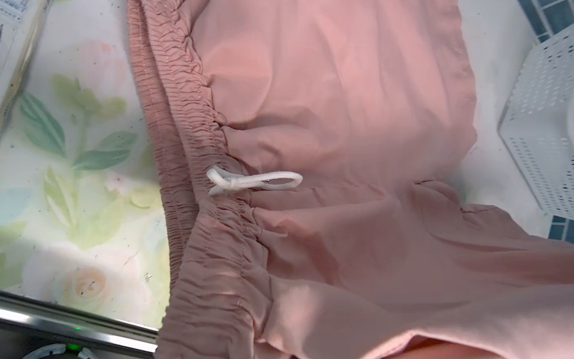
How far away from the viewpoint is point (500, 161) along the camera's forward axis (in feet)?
2.045

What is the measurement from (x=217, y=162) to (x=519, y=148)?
61.9 cm

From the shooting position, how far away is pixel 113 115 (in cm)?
22.4

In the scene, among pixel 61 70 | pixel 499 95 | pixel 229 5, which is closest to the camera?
pixel 61 70

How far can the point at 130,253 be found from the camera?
22.5cm

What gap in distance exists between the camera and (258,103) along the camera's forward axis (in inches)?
10.76

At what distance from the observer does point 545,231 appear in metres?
0.756

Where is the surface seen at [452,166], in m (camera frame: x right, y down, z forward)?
(0.253, -0.015, 0.482)

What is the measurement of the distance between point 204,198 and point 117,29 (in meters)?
0.158

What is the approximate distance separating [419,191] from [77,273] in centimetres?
40.1

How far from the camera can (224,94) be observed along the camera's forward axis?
0.833 feet

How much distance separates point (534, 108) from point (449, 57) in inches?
8.14

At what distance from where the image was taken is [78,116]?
210mm

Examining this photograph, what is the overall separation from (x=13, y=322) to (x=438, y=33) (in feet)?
1.955

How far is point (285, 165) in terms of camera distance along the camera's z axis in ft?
0.938

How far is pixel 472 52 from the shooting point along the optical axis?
0.559 m

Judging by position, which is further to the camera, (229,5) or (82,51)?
(229,5)

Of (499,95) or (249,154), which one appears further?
(499,95)

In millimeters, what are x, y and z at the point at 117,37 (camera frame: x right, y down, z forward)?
(-145, -111, 230)

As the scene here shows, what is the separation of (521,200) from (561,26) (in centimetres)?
34.3

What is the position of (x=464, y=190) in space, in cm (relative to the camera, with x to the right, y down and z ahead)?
(31.2, 2.4, 55.0)

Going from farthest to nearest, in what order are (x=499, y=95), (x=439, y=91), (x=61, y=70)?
(x=499, y=95)
(x=439, y=91)
(x=61, y=70)

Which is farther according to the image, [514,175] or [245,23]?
[514,175]
